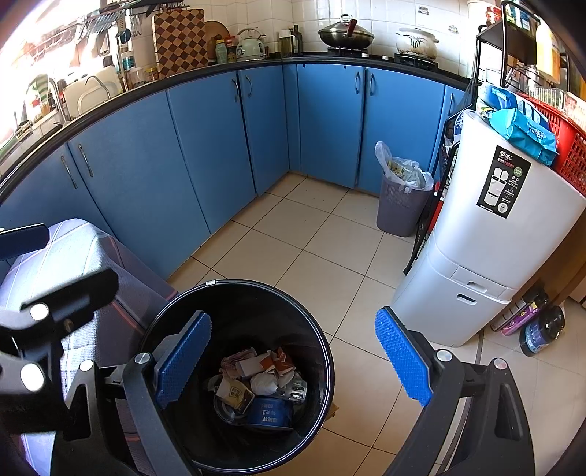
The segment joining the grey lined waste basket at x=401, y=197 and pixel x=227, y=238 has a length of 836 millimeters.
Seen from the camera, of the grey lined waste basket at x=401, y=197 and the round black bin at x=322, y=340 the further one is the grey lined waste basket.
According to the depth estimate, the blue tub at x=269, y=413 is 294 millimeters from the camera.
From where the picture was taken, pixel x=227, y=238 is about 1079 millimeters away.
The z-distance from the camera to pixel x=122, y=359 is 167 millimeters.
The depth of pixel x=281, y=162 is 1310 millimeters.
